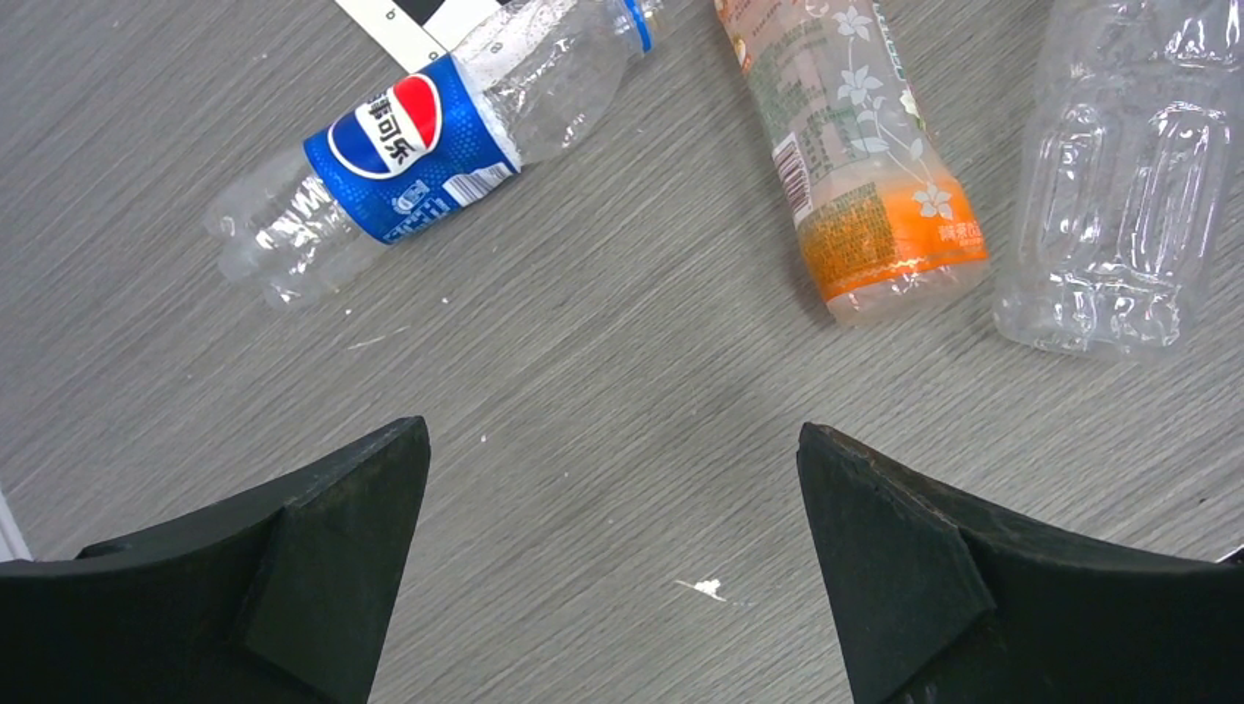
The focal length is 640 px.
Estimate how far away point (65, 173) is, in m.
0.38
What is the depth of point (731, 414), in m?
0.29
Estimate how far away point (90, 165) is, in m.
0.38
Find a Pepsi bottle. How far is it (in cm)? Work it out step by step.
Location: (503, 103)
Opposite edges: (403, 79), (480, 197)
Size in the image = √((480 − 403)² + (197 − 79)²) = 141 px
True size ≈ 6.1 cm
Distance = focal length × true size / size in the image = 640 × 6.1 / 141 = 27.7 cm
